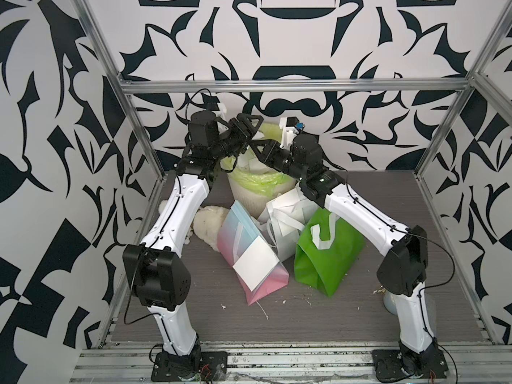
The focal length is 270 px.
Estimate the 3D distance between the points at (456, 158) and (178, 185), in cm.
102.2
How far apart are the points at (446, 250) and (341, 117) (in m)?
0.649
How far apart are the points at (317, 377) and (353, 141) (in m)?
0.884
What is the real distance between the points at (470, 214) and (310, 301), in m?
0.640
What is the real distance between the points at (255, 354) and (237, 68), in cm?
90.4
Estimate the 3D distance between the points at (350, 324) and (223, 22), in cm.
98.8
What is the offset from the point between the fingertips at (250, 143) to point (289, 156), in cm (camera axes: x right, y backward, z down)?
10.8, 7.6, 4.8
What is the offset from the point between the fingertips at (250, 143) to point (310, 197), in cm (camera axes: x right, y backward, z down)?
15.5, 12.7, 15.4
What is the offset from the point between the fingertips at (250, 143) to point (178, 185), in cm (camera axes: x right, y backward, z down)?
-12.8, 20.8, 13.0
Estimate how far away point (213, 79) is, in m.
0.956
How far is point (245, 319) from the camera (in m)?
0.835
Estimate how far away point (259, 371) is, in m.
0.745
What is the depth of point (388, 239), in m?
0.535
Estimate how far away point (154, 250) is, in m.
0.478
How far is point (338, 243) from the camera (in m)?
0.841
